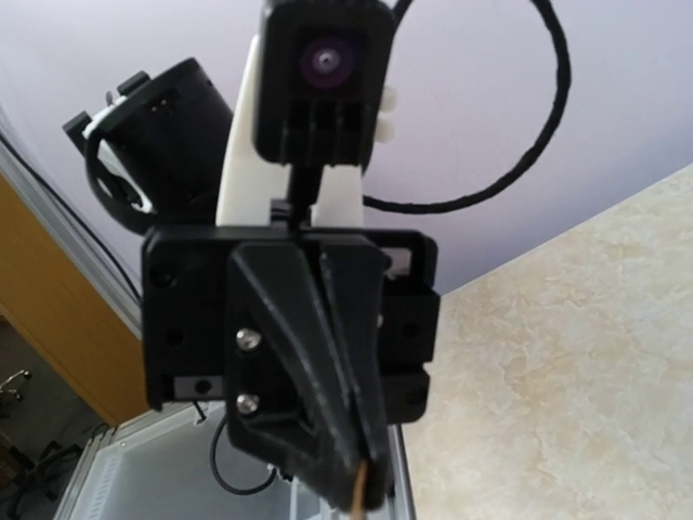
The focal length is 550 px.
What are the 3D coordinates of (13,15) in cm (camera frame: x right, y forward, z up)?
(-40.3, 58.7, 30.1)

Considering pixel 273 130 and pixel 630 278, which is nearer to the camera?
pixel 273 130

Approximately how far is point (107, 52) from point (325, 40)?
583 mm

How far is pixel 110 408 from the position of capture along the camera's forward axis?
1.606 metres

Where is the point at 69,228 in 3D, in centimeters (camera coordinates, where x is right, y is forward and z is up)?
(-36.2, 69.3, 4.3)

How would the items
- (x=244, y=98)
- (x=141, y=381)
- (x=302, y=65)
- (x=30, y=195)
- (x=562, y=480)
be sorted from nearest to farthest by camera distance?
(x=302, y=65) → (x=244, y=98) → (x=562, y=480) → (x=30, y=195) → (x=141, y=381)

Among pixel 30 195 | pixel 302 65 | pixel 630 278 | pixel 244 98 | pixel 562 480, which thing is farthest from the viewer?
pixel 30 195

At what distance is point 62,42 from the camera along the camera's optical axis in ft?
1.986

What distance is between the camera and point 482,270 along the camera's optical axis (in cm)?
75.3

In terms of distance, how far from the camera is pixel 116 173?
0.245 metres

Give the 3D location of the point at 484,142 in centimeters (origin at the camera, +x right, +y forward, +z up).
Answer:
(17.9, 67.2, 14.7)

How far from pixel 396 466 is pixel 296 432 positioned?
41.4cm

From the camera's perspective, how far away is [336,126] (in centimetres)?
15.2

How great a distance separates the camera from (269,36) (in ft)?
0.444

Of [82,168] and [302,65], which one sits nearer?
[302,65]

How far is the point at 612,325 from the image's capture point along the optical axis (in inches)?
20.18

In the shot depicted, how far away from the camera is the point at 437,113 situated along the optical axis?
654 mm

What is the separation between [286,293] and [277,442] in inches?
1.57

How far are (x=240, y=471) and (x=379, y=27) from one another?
1.997 feet

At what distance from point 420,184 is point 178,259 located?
0.565 meters

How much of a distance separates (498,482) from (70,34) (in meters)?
0.673

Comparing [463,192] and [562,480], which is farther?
[463,192]

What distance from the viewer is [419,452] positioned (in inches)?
20.56
